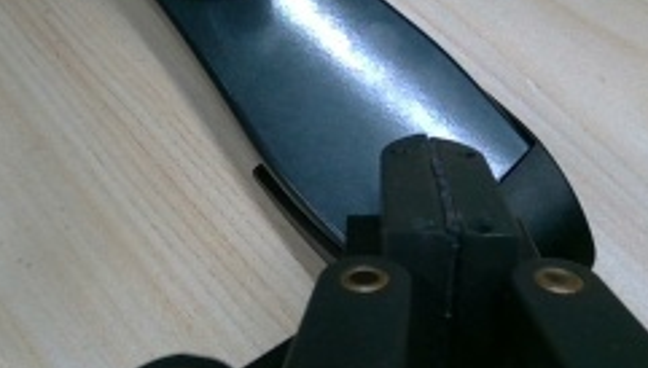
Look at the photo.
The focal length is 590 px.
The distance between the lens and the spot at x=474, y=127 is 11.1 centimetres.
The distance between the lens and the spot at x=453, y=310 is 7.6 centimetres.
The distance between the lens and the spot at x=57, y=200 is 13.7 centimetres.
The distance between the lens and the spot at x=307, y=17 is 13.2 centimetres.
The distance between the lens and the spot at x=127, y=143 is 14.1 centimetres.
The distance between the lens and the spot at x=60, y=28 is 15.5 centimetres.
